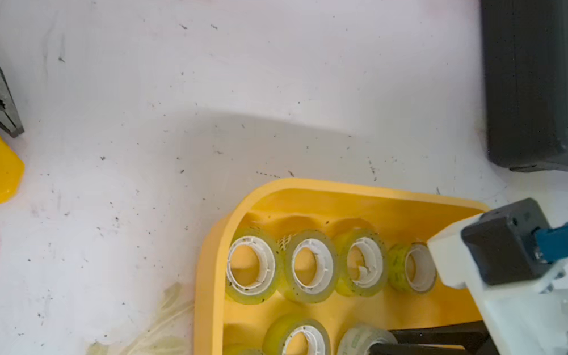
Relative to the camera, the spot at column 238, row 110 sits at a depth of 280 mm.
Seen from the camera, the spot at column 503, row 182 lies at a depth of 432 mm.
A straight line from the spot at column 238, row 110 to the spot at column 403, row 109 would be 162 mm long.
